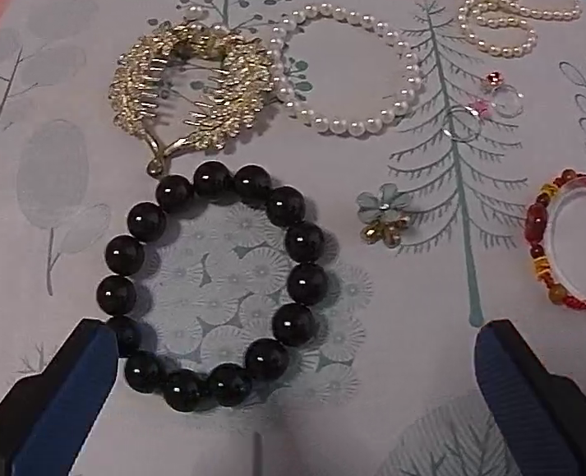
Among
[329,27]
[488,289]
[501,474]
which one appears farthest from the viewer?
[329,27]

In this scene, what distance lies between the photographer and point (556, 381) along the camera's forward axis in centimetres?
8.8

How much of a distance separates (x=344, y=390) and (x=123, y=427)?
0.081 m

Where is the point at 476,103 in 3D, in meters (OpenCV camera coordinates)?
(0.083, -0.059, 0.212)

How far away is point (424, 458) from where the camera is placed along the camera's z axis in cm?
16.6

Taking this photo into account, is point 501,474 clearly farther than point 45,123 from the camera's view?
No

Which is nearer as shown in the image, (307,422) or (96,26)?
(307,422)

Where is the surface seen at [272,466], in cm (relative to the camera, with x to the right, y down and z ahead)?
(-0.7, 8.1, 16.6)

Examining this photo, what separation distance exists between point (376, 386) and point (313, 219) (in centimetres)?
6.8

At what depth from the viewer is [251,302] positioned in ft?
0.611

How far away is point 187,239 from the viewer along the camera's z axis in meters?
0.194

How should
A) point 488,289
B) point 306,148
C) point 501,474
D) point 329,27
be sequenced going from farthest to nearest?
point 329,27, point 306,148, point 488,289, point 501,474

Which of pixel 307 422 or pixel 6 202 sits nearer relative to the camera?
pixel 307 422

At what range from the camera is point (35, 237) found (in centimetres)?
19.4

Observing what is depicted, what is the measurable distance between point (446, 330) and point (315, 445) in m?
0.064

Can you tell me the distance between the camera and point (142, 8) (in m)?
0.235

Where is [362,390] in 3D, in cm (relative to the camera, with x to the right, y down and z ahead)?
(2.5, 5.5, 17.5)

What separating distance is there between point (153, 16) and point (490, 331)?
21.5cm

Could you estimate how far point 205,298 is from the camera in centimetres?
18.7

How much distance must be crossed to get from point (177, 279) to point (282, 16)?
5.35 inches

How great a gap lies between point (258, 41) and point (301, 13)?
0.098ft

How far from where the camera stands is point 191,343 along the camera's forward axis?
18.1cm

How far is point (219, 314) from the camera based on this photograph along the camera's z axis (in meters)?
0.185
